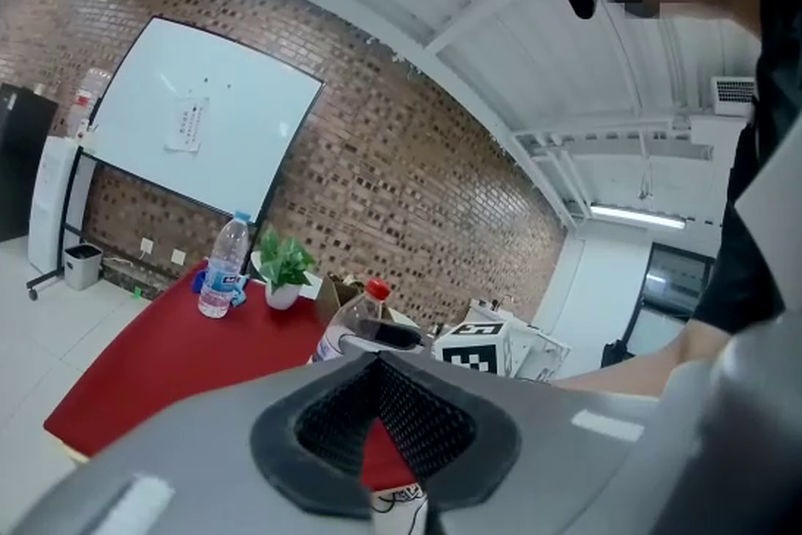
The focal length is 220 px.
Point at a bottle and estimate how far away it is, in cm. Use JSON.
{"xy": [364, 310], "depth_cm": 28.4}
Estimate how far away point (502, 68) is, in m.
1.565
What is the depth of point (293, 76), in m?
1.029
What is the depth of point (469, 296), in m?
2.381
